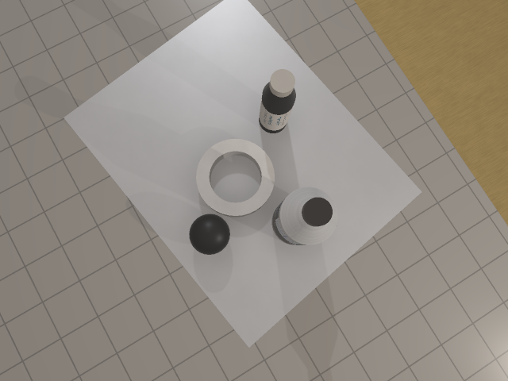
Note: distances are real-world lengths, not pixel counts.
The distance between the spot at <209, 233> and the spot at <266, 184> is 4.4 inches.
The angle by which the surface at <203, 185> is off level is 0 deg.
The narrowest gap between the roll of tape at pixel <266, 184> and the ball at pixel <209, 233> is 0.2 inches.
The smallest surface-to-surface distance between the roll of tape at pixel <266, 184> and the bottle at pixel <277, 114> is 1.3 inches.
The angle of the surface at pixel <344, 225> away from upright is 90 deg.
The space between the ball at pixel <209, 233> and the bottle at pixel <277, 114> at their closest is 5.9 inches.
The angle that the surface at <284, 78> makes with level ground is 0 deg.
